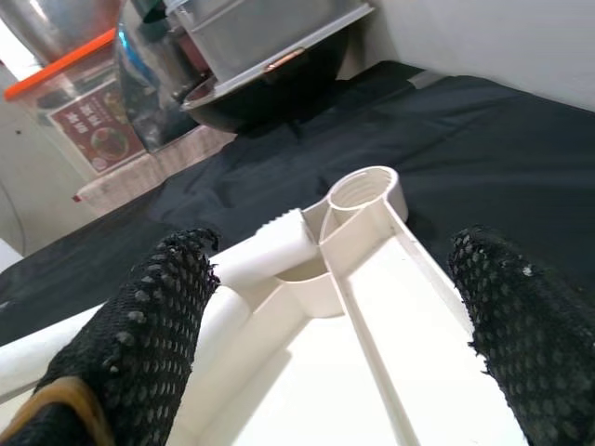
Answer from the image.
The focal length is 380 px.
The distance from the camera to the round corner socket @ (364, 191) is 27 centimetres.
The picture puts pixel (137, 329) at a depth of 6 centimetres.
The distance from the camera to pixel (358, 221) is 23 centimetres.
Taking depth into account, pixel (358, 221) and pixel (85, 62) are 91 centimetres apart.
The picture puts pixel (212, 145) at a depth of 96 centimetres.
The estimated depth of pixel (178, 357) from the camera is 7 centimetres.
